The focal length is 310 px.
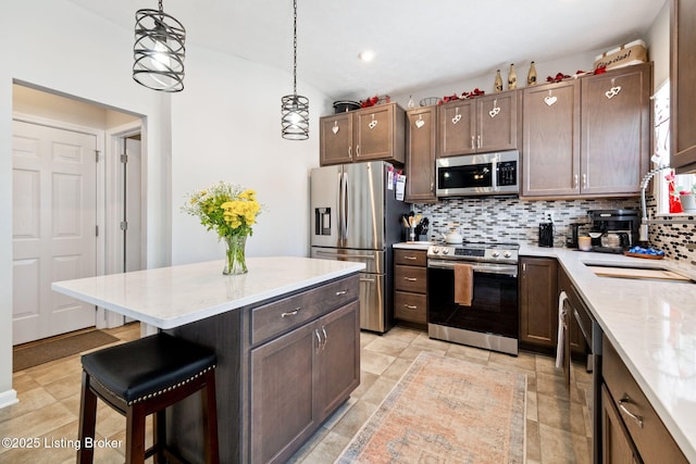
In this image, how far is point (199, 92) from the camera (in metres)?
2.71

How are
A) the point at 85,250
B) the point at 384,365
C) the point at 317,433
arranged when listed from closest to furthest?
the point at 317,433 < the point at 384,365 < the point at 85,250

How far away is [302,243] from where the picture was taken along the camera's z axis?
12.0ft

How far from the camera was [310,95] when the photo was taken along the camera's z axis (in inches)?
147

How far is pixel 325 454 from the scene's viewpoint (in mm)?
1595

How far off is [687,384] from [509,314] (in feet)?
7.74

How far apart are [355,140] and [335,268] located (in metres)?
2.24

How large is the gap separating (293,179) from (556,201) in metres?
2.77

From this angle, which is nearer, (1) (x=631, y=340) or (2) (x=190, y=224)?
(1) (x=631, y=340)

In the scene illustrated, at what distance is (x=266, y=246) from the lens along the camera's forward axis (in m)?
3.21

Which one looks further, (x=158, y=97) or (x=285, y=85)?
(x=285, y=85)

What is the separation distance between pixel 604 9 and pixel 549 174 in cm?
126

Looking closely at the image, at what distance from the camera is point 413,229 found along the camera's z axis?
3686mm

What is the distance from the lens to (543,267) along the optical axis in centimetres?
264

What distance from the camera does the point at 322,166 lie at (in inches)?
152

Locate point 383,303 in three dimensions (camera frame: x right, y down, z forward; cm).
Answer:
(37, 75, 322)

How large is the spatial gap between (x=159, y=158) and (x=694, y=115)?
3.24 metres

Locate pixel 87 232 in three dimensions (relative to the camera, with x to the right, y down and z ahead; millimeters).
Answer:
(-2820, 0, 3352)

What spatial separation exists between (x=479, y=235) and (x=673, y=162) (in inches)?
90.3

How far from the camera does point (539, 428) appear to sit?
1788 millimetres

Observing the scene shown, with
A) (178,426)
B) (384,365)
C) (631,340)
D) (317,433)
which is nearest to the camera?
(631,340)

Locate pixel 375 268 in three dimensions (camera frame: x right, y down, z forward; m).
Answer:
(0.29, 0.39, 3.23)

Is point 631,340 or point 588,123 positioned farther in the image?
point 588,123
